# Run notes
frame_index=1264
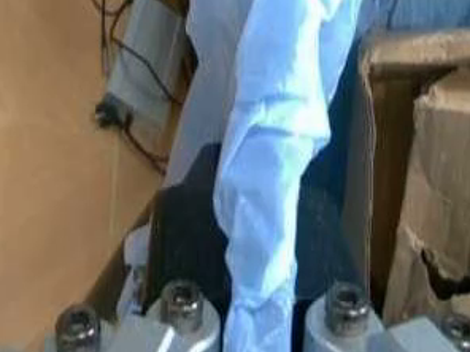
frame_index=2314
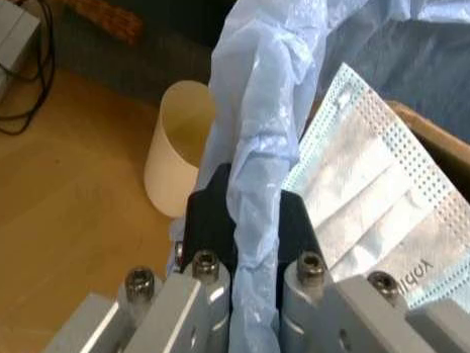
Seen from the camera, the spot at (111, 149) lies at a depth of 97.3 cm.
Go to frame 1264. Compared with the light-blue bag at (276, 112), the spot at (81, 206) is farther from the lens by 85.0 cm.
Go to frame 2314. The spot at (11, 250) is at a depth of 73.9 cm.
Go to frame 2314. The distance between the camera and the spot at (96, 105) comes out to 100.4 cm.
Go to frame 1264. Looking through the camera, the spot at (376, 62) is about 15.4 cm away.
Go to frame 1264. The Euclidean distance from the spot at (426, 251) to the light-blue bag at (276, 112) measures 9.2 cm.
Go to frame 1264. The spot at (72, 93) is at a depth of 101.2 cm.
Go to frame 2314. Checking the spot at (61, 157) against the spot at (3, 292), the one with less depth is the spot at (3, 292).
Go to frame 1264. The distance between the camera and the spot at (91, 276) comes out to 89.6 cm.
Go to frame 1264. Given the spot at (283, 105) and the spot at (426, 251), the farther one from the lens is the spot at (426, 251).
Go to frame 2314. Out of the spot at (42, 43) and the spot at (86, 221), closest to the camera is the spot at (86, 221).
